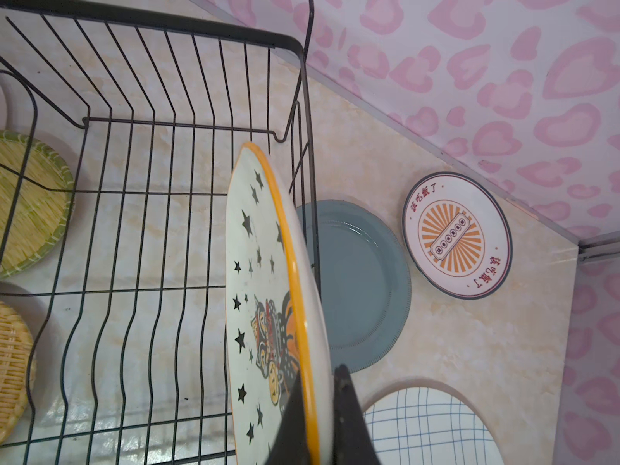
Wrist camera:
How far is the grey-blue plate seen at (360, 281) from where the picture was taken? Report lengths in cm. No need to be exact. 38 centimeters
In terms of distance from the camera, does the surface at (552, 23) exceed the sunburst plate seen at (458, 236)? no
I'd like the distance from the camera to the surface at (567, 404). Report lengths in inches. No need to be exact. 17 inches
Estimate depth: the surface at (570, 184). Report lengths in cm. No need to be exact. 43 centimeters
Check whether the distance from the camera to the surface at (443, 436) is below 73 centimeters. yes
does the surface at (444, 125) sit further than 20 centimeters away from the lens yes
